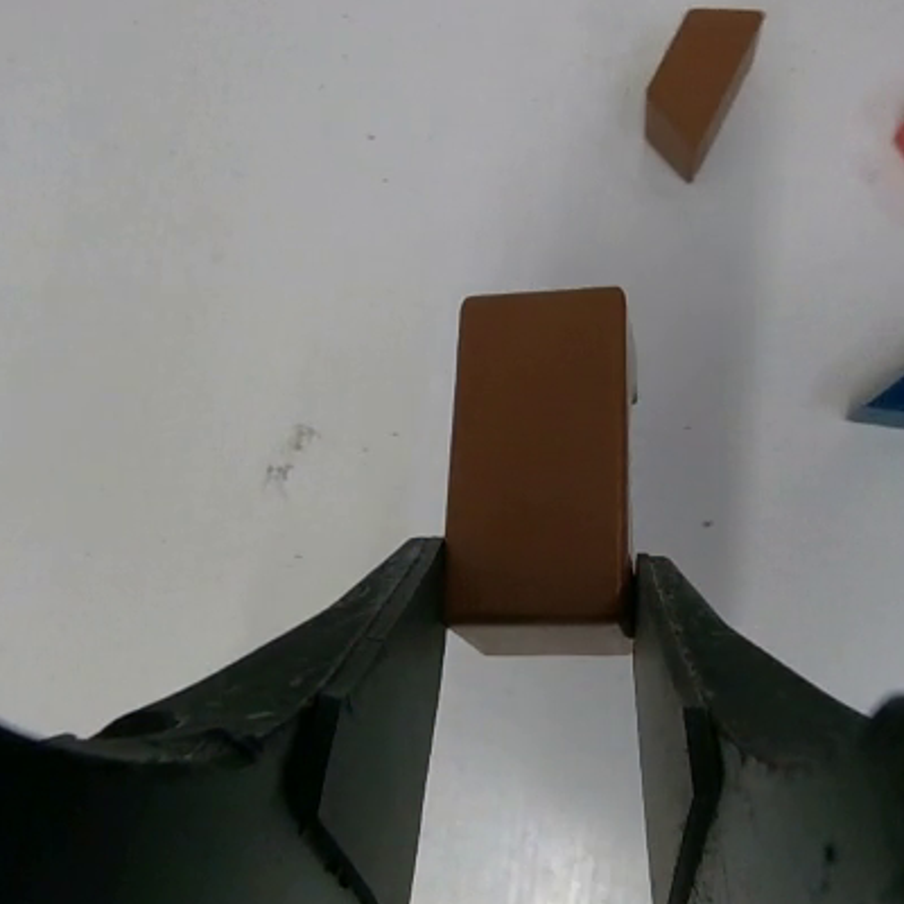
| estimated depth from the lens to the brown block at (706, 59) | 29.1 centimetres |
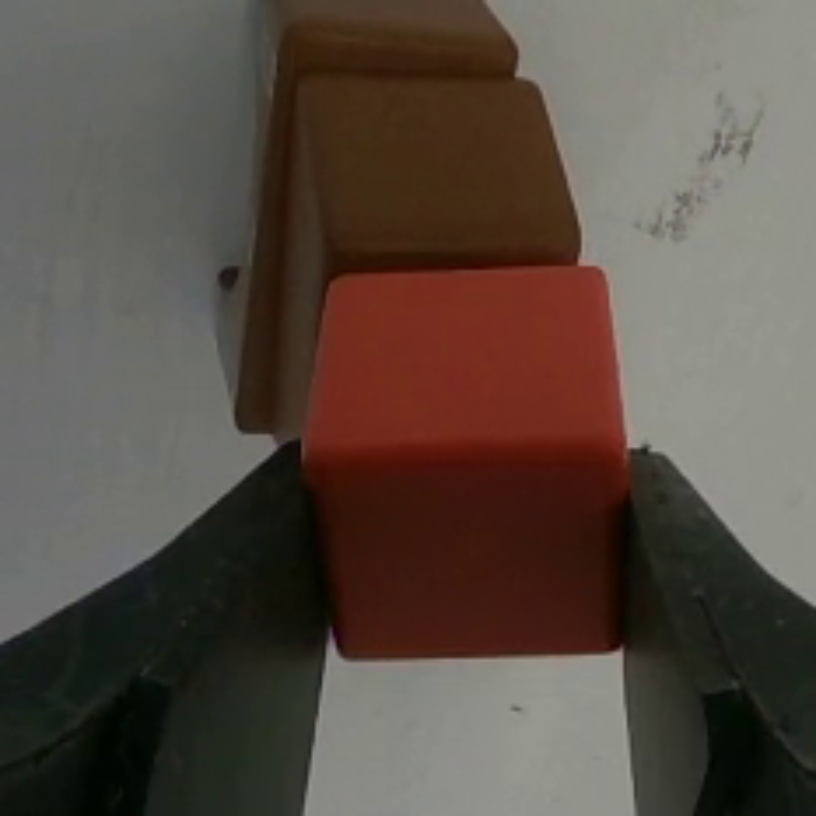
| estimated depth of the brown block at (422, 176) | 15.5 centimetres |
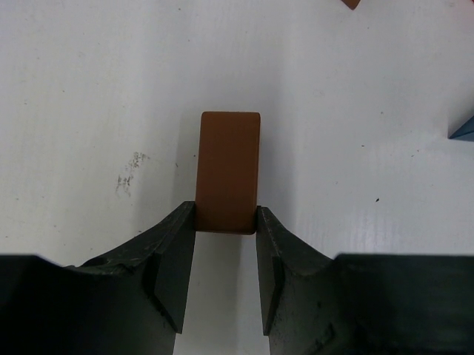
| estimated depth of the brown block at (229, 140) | 14.1 centimetres |
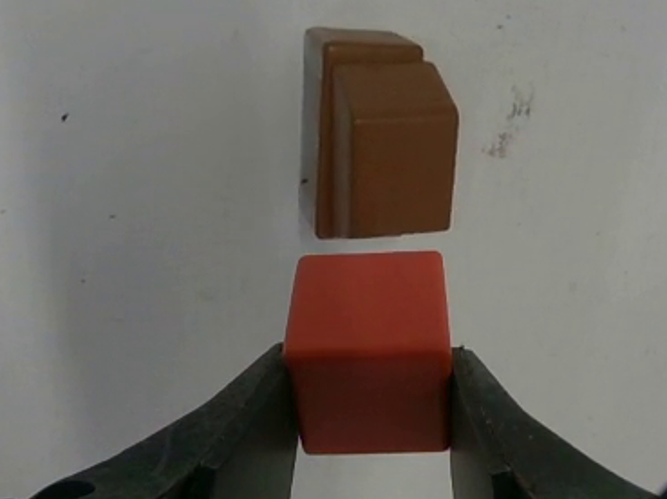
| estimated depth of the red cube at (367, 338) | 12.7 centimetres |
